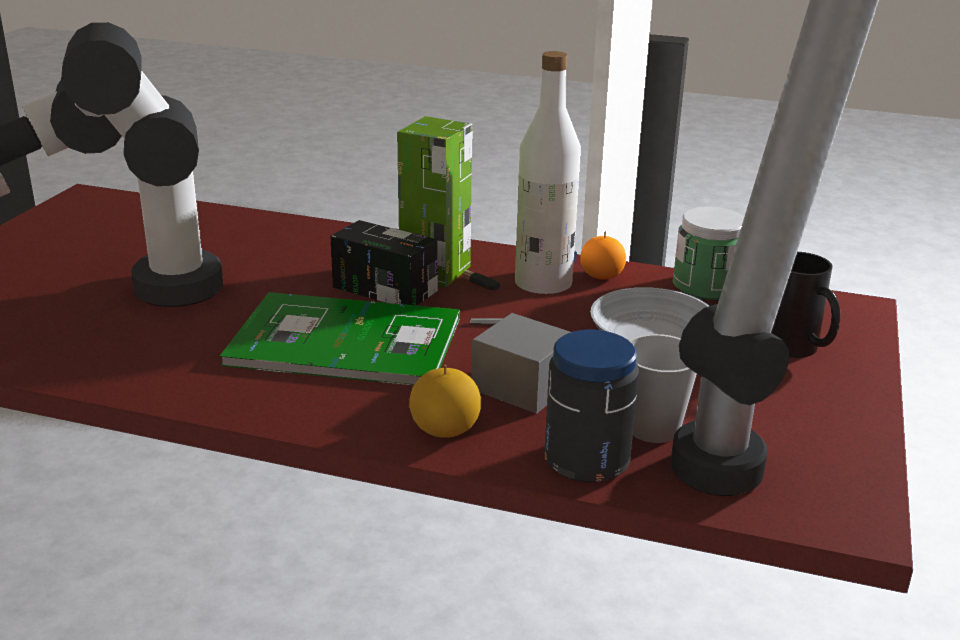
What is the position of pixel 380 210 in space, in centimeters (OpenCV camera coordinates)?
(-37.4, -41.1, 409.7)

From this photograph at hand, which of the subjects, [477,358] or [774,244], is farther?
[477,358]

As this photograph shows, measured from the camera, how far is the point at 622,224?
8.992ft

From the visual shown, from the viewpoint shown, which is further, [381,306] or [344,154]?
[344,154]

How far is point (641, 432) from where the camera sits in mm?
1111

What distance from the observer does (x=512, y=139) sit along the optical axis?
4.87m

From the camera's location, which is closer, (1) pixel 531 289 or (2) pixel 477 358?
(2) pixel 477 358

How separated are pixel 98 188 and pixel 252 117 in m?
3.49

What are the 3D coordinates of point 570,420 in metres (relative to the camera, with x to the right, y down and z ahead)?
(0.084, 0.094, 1.017)

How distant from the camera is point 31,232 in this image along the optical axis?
155.8 cm

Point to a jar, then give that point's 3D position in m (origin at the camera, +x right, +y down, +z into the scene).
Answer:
(591, 405), at (0.102, 0.079, 1.002)

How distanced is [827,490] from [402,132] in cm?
65.8

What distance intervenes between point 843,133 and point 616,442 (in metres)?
4.41

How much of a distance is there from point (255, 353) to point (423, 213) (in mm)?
294

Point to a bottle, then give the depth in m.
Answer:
(548, 188), 1.345 m

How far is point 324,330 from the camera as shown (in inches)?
50.60

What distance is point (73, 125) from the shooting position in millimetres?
1290

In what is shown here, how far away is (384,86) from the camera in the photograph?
5.60 m

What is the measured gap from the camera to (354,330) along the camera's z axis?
1.29 metres
